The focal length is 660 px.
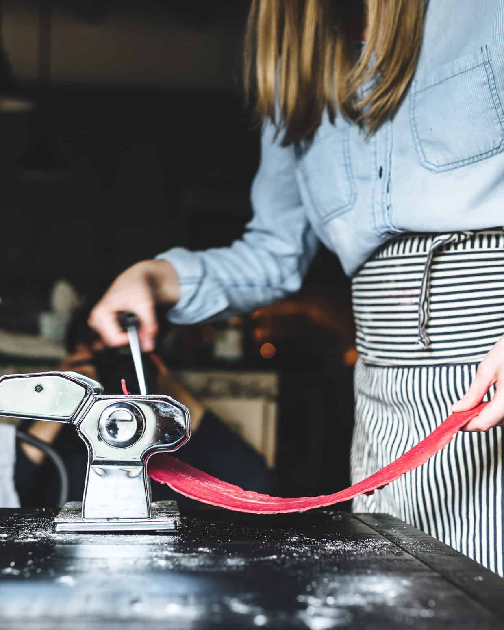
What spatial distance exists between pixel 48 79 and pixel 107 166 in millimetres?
697

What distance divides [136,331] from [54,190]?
14.2ft

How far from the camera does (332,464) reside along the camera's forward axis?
380cm

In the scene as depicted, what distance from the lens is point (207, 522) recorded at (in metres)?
0.65

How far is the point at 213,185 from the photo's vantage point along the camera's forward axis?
4.88 m

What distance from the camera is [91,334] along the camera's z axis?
2008mm

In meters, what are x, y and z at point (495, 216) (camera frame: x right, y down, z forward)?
(0.27, -0.11, 0.72)

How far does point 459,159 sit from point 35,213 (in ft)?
14.6

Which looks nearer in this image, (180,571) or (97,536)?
(180,571)

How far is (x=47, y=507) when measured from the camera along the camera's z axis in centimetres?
145

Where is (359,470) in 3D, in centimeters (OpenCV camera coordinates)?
(16, 23, 95)

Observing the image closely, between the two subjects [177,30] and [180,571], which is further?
[177,30]

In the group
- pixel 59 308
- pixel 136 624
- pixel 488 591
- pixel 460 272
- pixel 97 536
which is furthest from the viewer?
pixel 59 308

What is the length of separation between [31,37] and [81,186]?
1.10 meters

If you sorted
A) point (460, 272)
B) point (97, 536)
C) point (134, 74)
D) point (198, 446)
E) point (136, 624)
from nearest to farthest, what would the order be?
point (136, 624), point (97, 536), point (460, 272), point (198, 446), point (134, 74)

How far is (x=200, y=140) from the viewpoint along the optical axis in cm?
489

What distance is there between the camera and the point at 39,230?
4773 millimetres

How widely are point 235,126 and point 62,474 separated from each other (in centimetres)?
417

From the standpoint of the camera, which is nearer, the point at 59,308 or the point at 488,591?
the point at 488,591

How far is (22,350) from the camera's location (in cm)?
279

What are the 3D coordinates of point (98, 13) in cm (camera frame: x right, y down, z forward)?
(-85, -167, 363)

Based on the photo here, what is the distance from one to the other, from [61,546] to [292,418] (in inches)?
137

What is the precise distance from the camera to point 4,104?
307 cm
